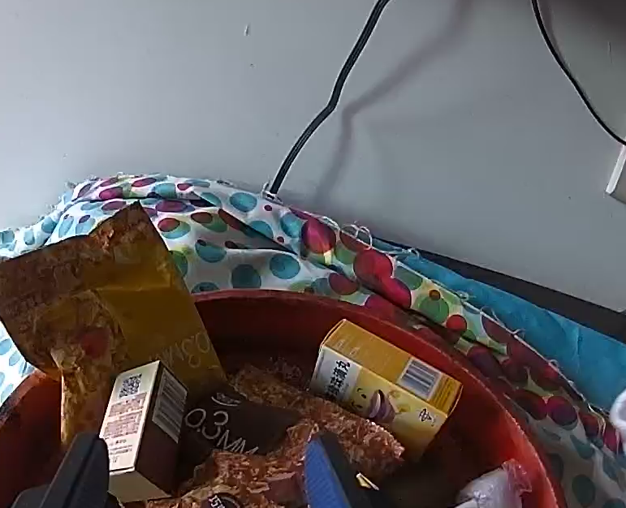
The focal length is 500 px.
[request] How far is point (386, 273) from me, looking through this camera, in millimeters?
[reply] 411 mm.
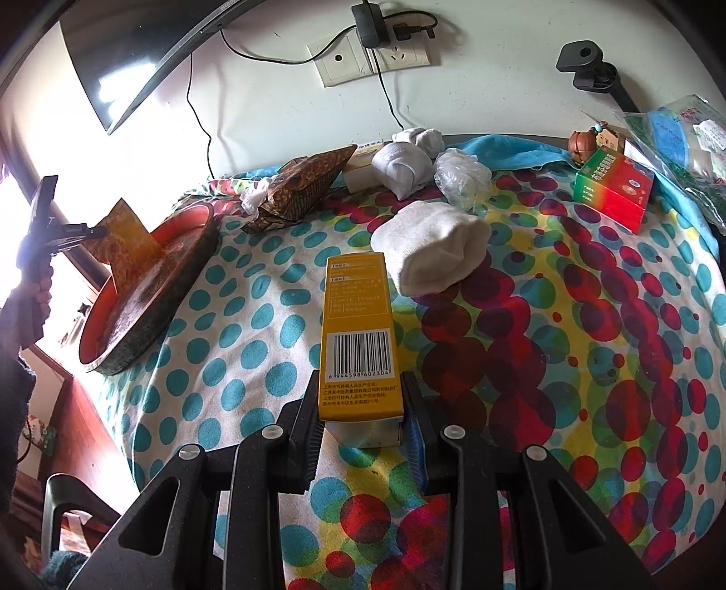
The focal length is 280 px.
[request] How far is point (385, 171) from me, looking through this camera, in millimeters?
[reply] 239 mm.
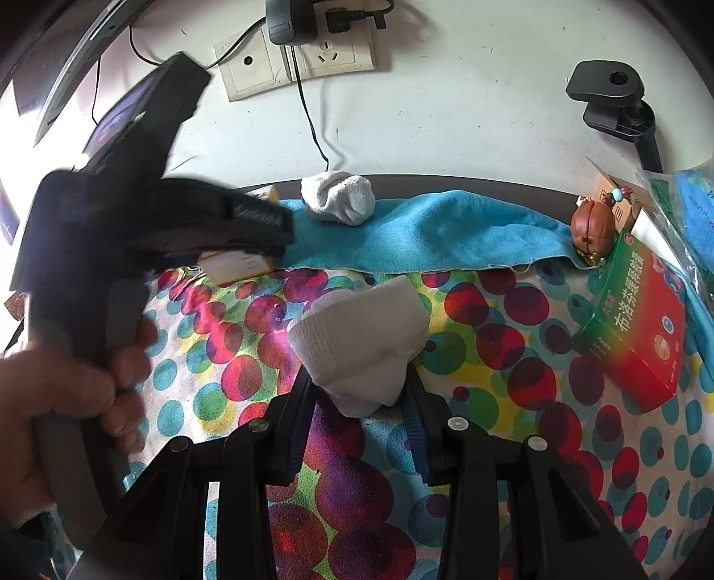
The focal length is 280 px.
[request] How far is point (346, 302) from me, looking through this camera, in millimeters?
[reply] 103 mm.
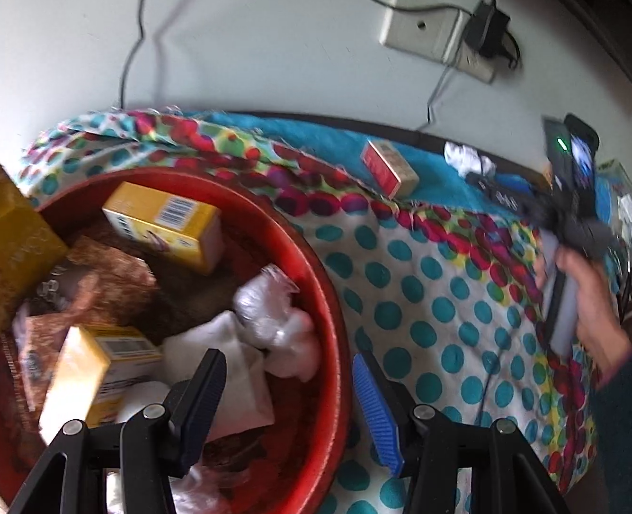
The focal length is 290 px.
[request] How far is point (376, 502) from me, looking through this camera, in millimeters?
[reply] 142 mm.
